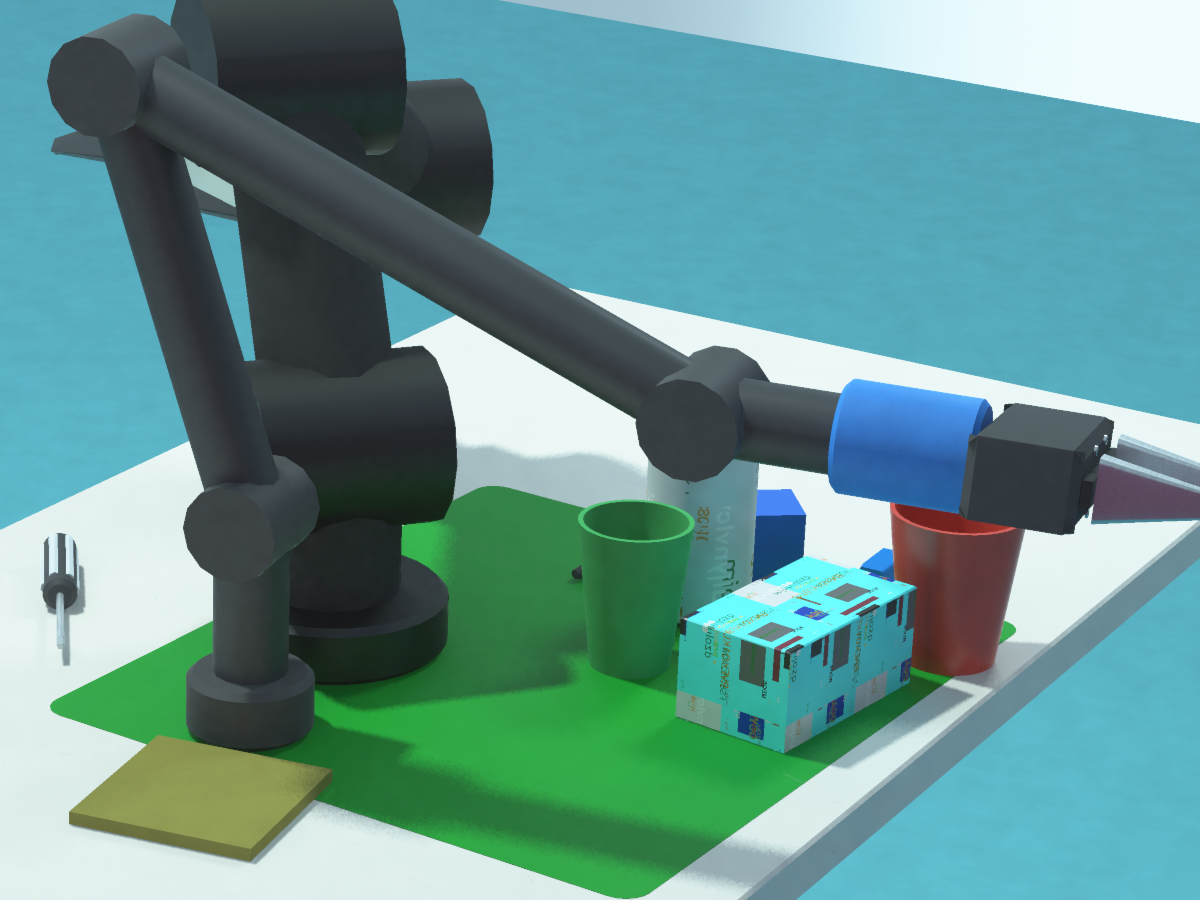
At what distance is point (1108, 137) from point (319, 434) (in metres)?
4.653

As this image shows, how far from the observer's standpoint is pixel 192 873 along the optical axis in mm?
1819

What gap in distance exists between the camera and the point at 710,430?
1.777 meters

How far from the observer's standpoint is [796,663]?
6.455ft

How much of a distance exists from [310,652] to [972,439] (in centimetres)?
48.1

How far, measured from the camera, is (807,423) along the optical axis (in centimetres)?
177.3

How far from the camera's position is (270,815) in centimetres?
186.7

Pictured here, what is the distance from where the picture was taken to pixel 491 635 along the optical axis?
6.954 ft

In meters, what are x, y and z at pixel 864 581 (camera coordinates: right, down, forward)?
(0.152, 0.075, 2.061)

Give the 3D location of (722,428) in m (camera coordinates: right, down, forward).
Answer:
(0.061, -0.011, 1.774)

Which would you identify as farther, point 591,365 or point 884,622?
point 884,622

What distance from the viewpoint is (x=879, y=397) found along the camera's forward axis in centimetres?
176.6

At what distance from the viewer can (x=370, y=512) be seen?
2.035 meters

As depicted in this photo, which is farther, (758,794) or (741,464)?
(741,464)

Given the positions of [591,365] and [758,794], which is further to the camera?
[758,794]

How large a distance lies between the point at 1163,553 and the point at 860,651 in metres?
0.348

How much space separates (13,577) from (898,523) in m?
0.538
